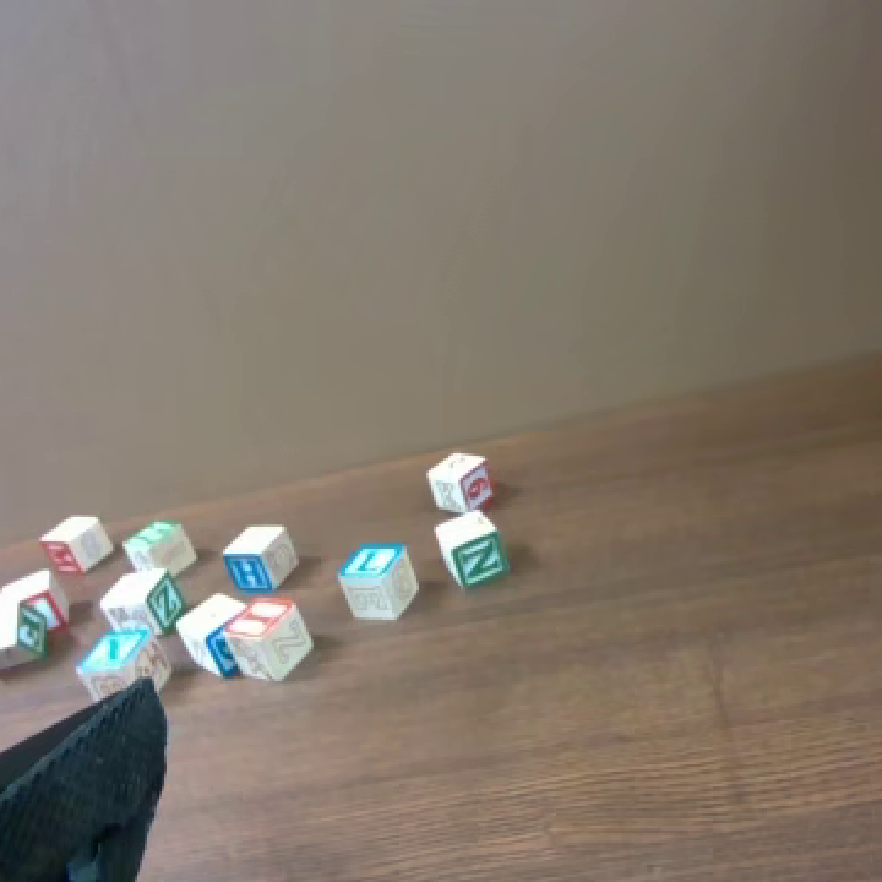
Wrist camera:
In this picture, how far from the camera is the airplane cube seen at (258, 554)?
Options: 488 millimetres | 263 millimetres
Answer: 488 millimetres
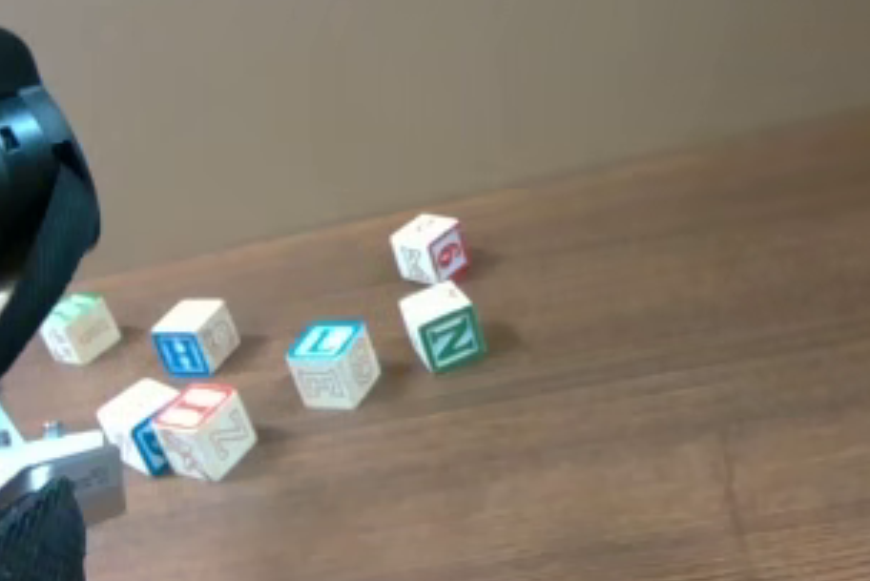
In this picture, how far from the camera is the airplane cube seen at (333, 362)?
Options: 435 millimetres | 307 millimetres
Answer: 435 millimetres
